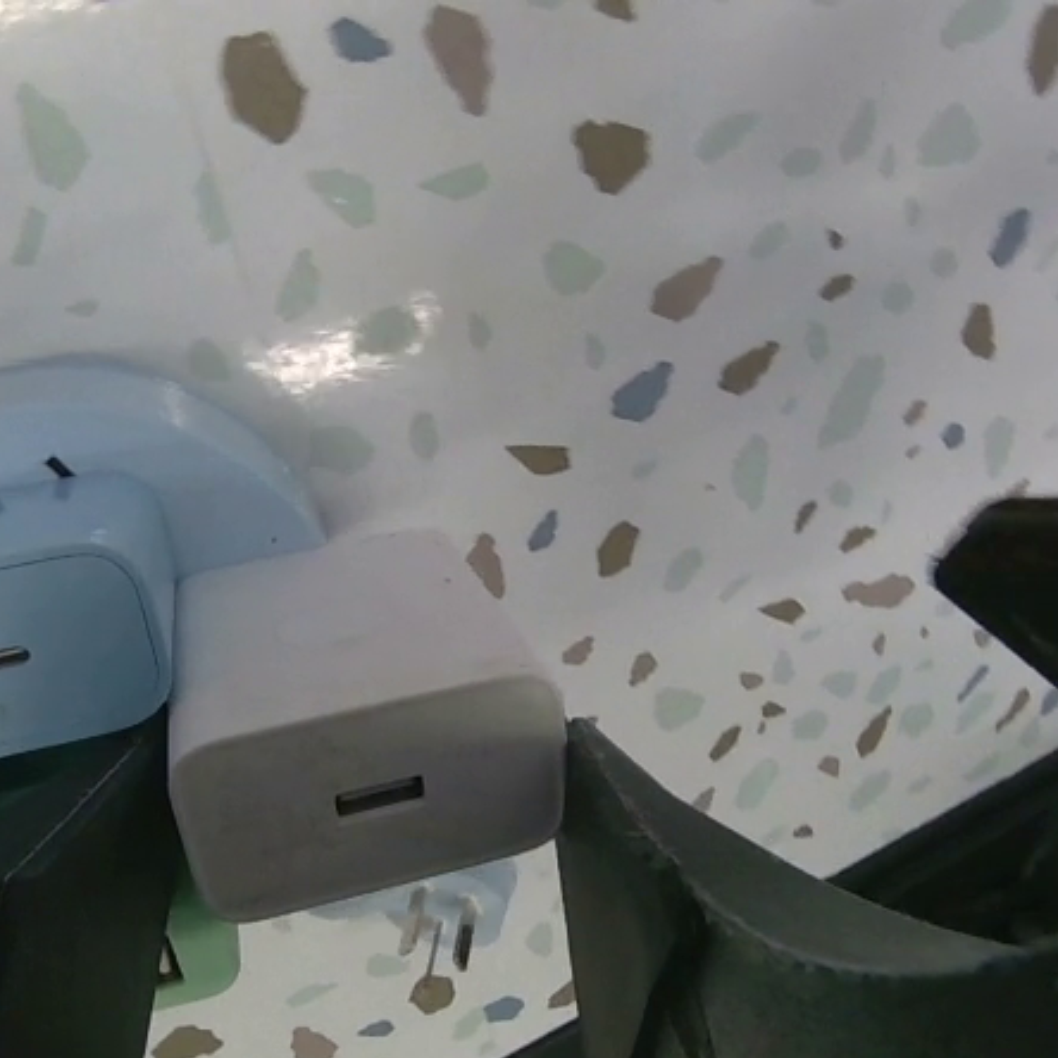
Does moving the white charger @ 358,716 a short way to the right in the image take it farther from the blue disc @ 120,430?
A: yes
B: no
A
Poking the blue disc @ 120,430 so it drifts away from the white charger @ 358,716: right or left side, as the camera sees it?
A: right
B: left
A
